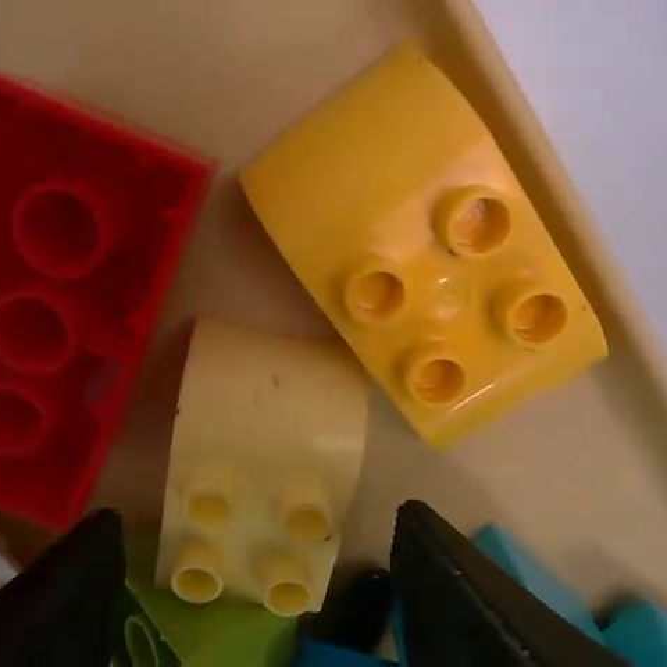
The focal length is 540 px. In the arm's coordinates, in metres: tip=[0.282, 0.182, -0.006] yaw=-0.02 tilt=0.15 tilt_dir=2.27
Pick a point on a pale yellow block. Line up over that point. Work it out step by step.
Pale yellow block: at (267, 396)
Where the gripper would land: (261, 529)
Gap right in the image ≈ 0.002 m
Gap up in the image ≈ 0.024 m
Image right, in the arm's axes = (cos(yaw), sin(yaw)) = (cos(-0.02), sin(-0.02)) = (1.000, -0.020)
Image up, in the arm's axes = (-sin(yaw), cos(yaw)) = (0.020, 1.000)
Move = gap right × image right + gap up × image up = 0.002 × (1.000, -0.020) + 0.024 × (0.020, 1.000) = (0.002, 0.024) m
New position = tip + move = (0.282, 0.182) + (0.002, 0.024) = (0.284, 0.206) m
Distance to move = √(0.002² + 0.024²) = 0.024 m
Lined up before the move (within 0.02 m)? 0.024 ≥ 0.02, so no
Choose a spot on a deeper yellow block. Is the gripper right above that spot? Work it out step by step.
Deeper yellow block: at (427, 236)
Where the gripper would land: (261, 529)
Gap right in the image ≈ 0.024 m
Gap up in the image ≈ 0.051 m
Image right, in the arm's axes = (cos(yaw), sin(yaw)) = (cos(-0.02), sin(-0.02)) = (1.000, -0.020)
Image up, in the arm's axes = (-sin(yaw), cos(yaw)) = (0.020, 1.000)
Move = gap right × image right + gap up × image up = 0.024 × (1.000, -0.020) + 0.051 × (0.020, 1.000) = (0.025, 0.051) m
New position = tip + move = (0.282, 0.182) + (0.025, 0.051) = (0.307, 0.233) m
Distance to move = √(0.025² + 0.051²) = 0.057 m
Lined up (within 0.02 m)? 0.057 ≥ 0.02, so no
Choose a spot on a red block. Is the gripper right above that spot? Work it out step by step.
Red block: at (128, 195)
Where the gripper would land: (261, 529)
Gap right in the image ≈ -0.018 m
Gap up in the image ≈ 0.058 m
Image right, in the arm's axes = (cos(yaw), sin(yaw)) = (cos(-0.02), sin(-0.02)) = (1.000, -0.020)
Image up, in the arm's axes = (-sin(yaw), cos(yaw)) = (0.020, 1.000)
Move = gap right × image right + gap up × image up = -0.018 × (1.000, -0.020) + 0.058 × (0.020, 1.000) = (-0.017, 0.058) m
New position = tip + move = (0.282, 0.182) + (-0.017, 0.058) = (0.265, 0.240) m
Distance to move = √((-0.017)² + 0.058²) = 0.060 m
Lined up (within 0.02 m)? 0.060 ≥ 0.02, so no
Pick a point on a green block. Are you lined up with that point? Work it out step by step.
Green block: at (220, 632)
Where the gripper would land: (261, 529)
Gap right in the image ≈ -0.008 m
Gap up in the image ≈ -0.021 m
Image right, in the arm's axes = (cos(yaw), sin(yaw)) = (cos(-0.02), sin(-0.02)) = (1.000, -0.020)
Image up, in the arm's axes = (-sin(yaw), cos(yaw)) = (0.020, 1.000)
Move = gap right × image right + gap up × image up = -0.008 × (1.000, -0.020) + (-0.021) × (0.020, 1.000) = (-0.008, -0.021) m
New position = tip + move = (0.282, 0.182) + (-0.008, -0.021) = (0.274, 0.161) m
Distance to move = √((-0.008)² + (-0.021)²) = 0.022 m
Lined up (within 0.02 m)? 0.022 ≥ 0.02, so no
